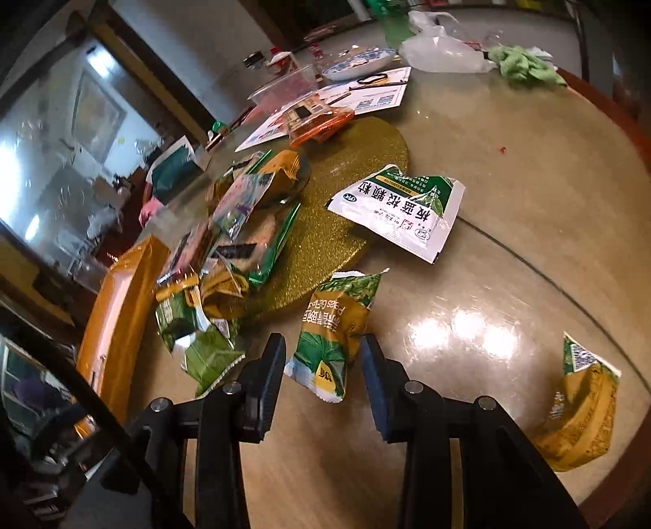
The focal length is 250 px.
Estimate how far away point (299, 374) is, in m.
0.119
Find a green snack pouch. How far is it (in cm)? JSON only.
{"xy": [335, 316], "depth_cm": 11.4}
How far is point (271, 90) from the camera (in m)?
0.425
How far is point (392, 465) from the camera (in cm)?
11.0
